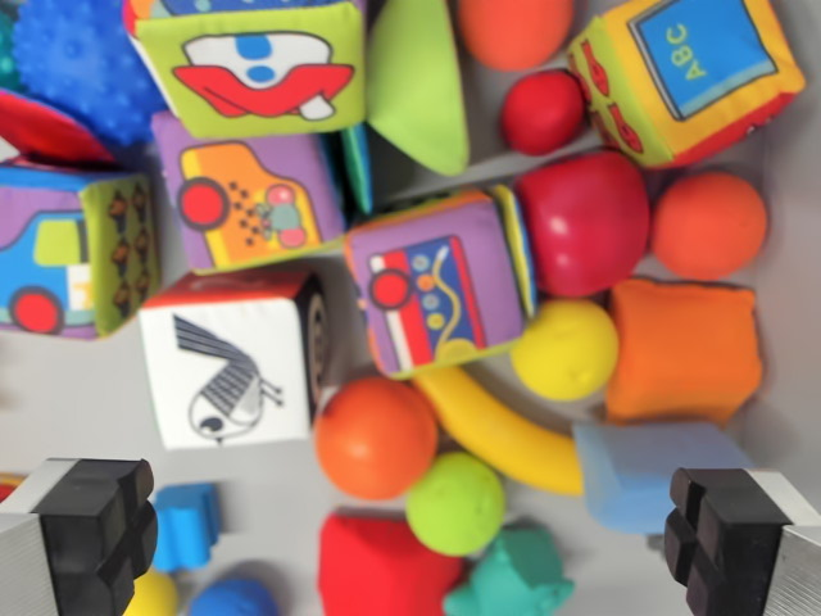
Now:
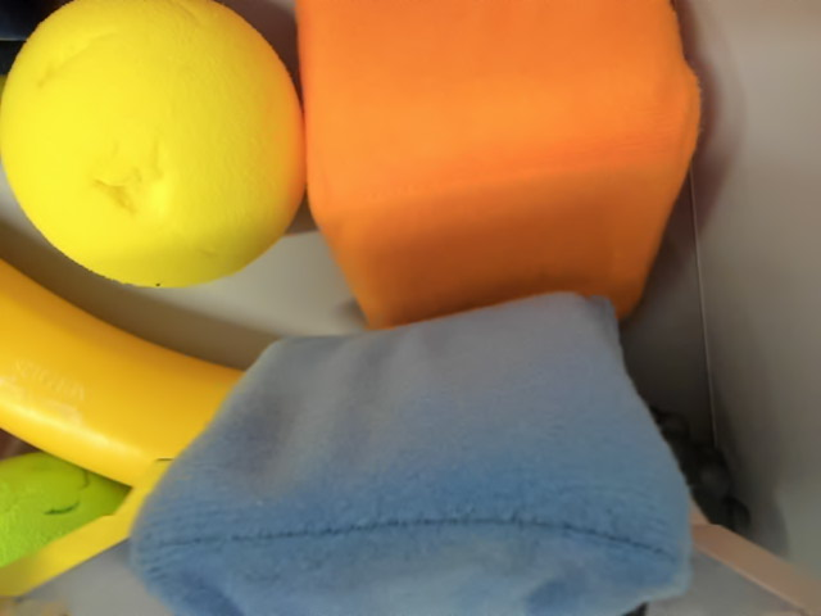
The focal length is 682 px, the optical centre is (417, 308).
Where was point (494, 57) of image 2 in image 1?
[696, 344]
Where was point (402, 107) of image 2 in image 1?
[664, 357]
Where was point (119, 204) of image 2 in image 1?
[572, 378]
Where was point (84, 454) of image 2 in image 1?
[500, 458]
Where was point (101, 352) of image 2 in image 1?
[511, 418]
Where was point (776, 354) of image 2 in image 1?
[775, 457]
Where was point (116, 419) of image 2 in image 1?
[518, 446]
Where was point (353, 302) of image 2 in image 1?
[597, 408]
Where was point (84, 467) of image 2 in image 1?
[494, 463]
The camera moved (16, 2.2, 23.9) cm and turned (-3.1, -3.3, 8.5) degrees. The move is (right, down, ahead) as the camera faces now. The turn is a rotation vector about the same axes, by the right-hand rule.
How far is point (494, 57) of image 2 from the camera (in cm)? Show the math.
Same point in image 1: (696, 344)
Lens distortion: small
Corrected for the turn = (696, 344) rotated by (3.1, 3.3, -8.5) degrees = (743, 262)
Parallax in x = 743 − 494 = 249 px
Pixels from centre = 743 − 417 = 326 px
Depth = (focal length × move right − pixels from centre × move ahead) / parallax = (682 × 16 − 326 × 23.9) / 249 = (10912 − 7791.4) / 249 = 3120.6 / 249 = 12.5 cm
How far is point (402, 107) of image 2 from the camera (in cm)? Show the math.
Same point in image 1: (664, 357)
Lens distortion: small
Corrected for the turn = (664, 357) rotated by (3.1, 3.3, -8.5) degrees = (711, 280)
Parallax in x = 711 − 402 = 309 px
Pixels from centre = 711 − 417 = 294 px
Depth = (focal length × move right − pixels from centre × move ahead) / parallax = (682 × 16 − 294 × 23.9) / 309 = (10912 − 7026.6) / 309 = 3885.4 / 309 = 12.6 cm
